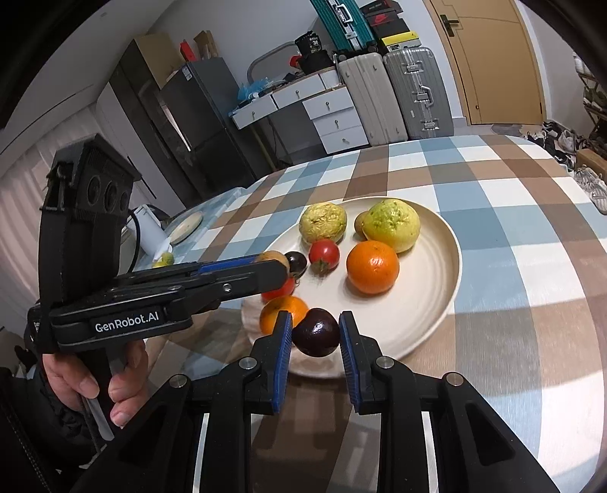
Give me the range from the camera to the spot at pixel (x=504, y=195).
21 cm
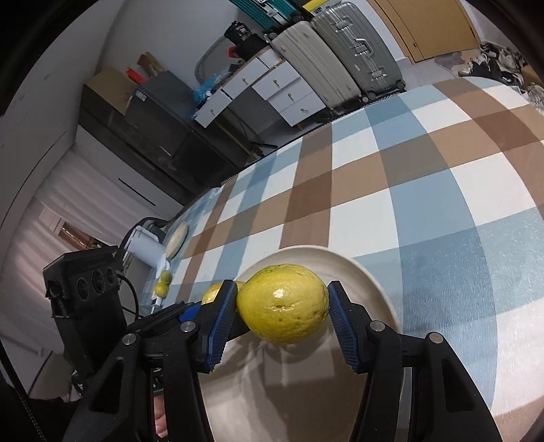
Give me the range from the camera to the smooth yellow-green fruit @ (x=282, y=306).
10 cm
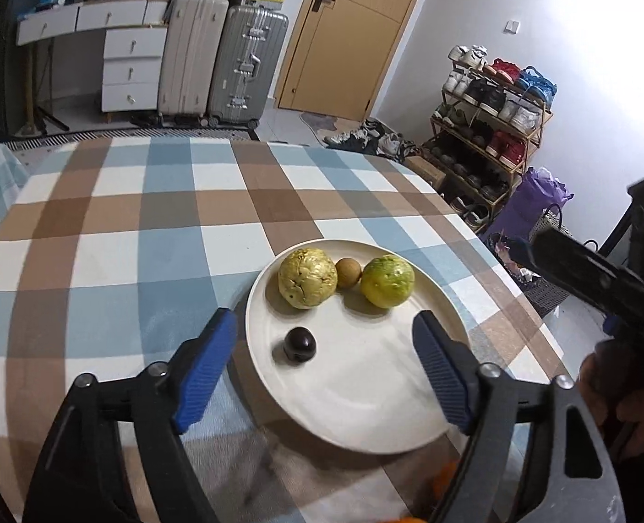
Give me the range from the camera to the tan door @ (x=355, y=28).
203 cm
